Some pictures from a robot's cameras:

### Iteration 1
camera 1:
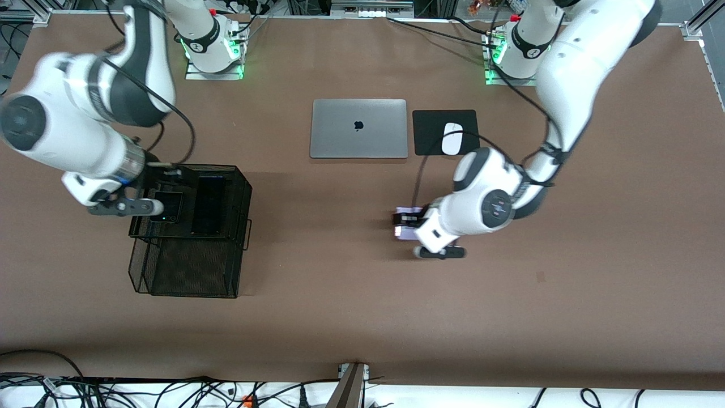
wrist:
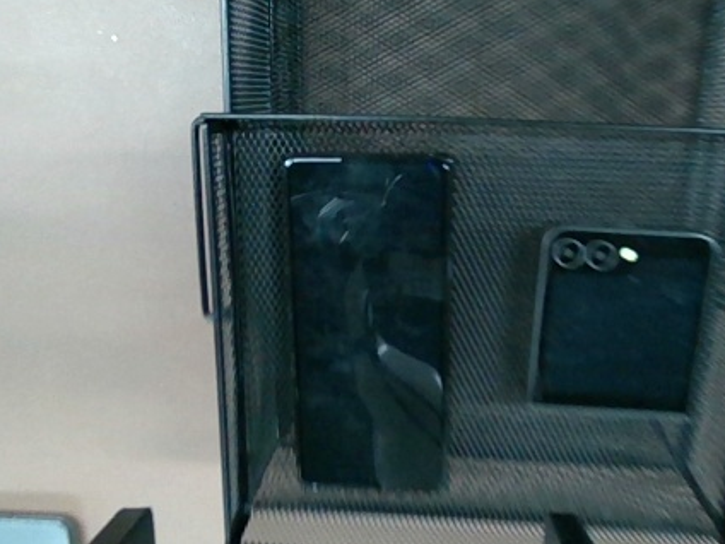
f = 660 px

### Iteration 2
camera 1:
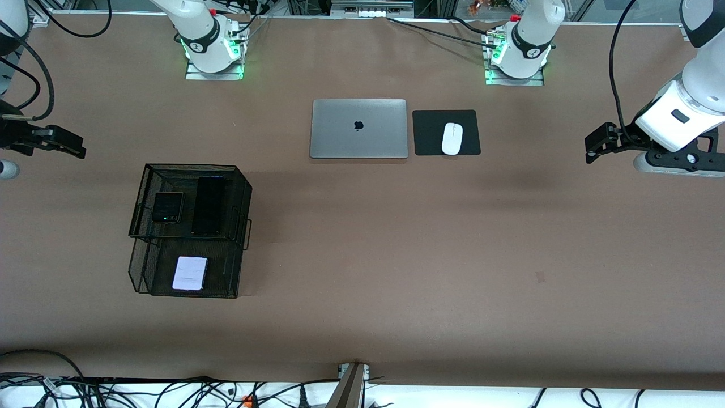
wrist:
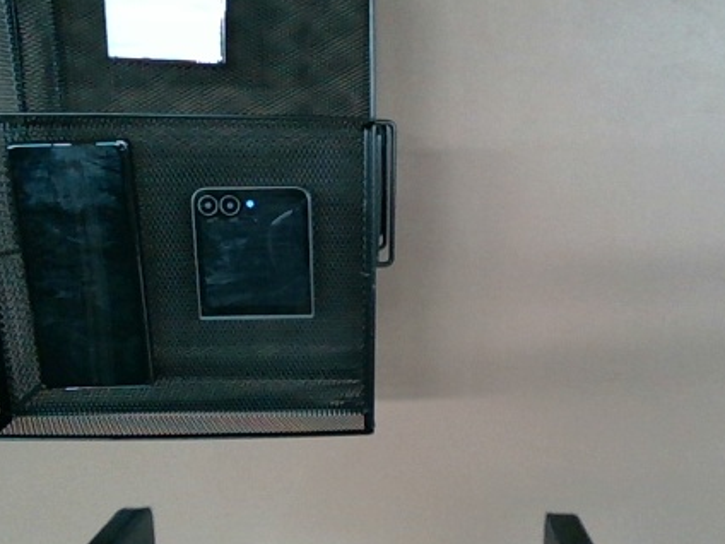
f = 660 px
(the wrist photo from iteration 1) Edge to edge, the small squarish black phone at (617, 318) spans 7.0 cm.
